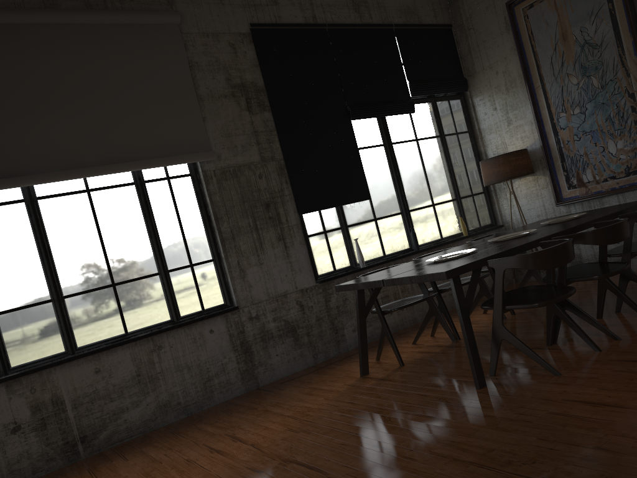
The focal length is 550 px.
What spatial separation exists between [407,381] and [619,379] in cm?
187

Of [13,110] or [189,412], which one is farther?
[189,412]

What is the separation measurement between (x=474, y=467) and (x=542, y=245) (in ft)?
8.01

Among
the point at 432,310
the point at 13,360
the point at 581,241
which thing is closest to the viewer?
the point at 581,241

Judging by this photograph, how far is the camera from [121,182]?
238 inches

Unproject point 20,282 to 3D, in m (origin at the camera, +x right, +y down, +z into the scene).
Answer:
(-2.93, 0.25, 5.42)

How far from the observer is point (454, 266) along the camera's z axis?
15.2 ft

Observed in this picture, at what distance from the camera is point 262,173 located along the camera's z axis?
22.6ft

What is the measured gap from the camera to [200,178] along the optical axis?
6.52 m

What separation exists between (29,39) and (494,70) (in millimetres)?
6522

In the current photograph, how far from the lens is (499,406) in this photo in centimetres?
402

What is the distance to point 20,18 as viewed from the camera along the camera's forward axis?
5.47 m

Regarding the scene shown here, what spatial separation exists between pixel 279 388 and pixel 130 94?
144 inches

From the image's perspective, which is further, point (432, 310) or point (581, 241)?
point (432, 310)

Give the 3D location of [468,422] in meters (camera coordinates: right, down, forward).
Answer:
(1.05, 1.16, 3.86)

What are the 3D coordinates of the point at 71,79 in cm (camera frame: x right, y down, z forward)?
(-258, -185, 576)

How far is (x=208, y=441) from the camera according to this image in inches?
195

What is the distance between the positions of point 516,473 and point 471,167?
6.81 m

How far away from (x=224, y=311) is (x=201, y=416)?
3.85 feet

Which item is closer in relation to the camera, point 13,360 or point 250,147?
point 13,360

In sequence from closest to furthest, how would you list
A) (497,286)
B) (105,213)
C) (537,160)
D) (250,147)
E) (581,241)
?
(497,286) < (581,241) < (105,213) < (250,147) < (537,160)

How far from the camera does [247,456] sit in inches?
170

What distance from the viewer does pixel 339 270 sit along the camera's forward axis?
293 inches
